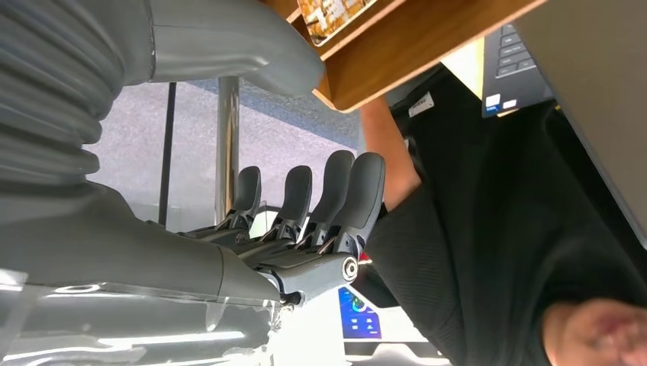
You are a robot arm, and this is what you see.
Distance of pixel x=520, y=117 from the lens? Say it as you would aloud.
Fifty-one centimetres
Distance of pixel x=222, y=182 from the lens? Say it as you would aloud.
Ninety-eight centimetres
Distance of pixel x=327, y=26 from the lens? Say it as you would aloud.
Fifteen centimetres
